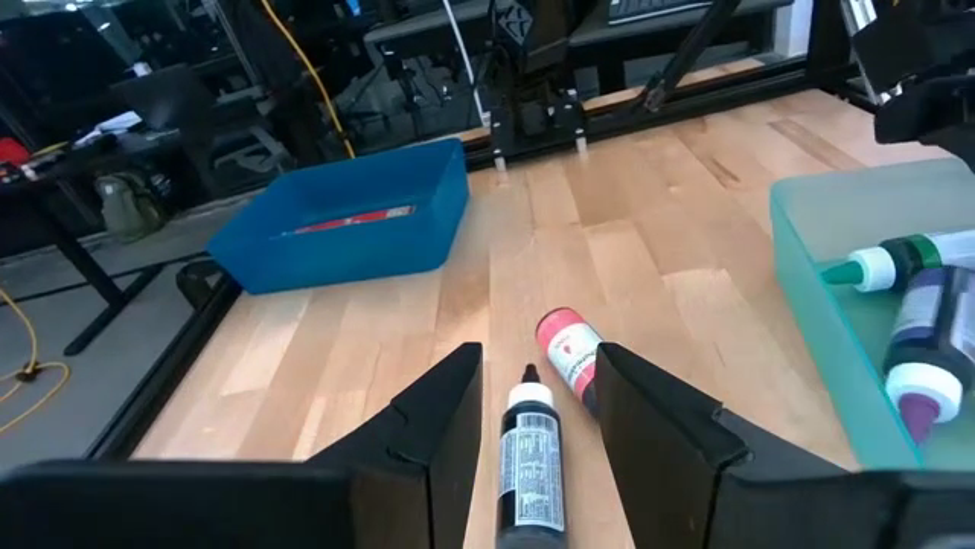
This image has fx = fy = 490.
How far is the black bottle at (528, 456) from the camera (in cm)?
25.7
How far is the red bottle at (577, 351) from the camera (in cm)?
31.2
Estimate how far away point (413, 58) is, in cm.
103.4
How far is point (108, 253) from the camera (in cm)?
327.7
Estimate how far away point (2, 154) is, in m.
1.975
